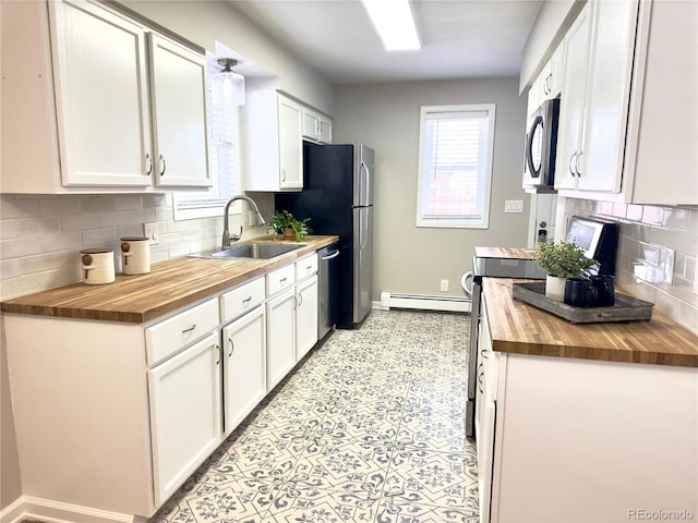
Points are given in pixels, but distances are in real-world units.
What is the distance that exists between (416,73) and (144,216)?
296cm

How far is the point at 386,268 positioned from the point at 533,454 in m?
3.57

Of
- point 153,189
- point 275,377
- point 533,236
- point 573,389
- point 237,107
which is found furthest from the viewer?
point 533,236

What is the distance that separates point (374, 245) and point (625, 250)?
10.1ft

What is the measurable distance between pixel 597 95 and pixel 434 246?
3230 mm

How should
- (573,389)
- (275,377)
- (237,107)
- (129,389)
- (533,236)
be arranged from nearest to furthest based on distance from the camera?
(573,389) < (129,389) < (275,377) < (237,107) < (533,236)

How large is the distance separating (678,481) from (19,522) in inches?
92.2

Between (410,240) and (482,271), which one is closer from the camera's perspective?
(482,271)

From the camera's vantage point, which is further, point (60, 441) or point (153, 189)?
point (153, 189)

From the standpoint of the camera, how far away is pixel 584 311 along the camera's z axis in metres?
1.51

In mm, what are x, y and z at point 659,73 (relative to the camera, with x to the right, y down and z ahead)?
(881, -534, 1286)

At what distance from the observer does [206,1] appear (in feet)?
7.93

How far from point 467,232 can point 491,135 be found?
0.99 m

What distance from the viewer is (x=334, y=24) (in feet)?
9.86

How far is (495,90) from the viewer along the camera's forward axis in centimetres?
444

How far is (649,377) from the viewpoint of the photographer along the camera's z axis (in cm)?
129

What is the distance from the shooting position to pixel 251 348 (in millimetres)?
2465

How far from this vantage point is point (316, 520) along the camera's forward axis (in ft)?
5.96

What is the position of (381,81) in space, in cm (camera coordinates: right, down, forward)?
(33, -183, 459)

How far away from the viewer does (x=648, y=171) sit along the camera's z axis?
52.4 inches

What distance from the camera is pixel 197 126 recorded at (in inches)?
93.0

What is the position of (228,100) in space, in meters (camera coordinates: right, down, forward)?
(-0.81, -1.09, 3.06)

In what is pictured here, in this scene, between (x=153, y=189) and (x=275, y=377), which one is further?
(x=275, y=377)
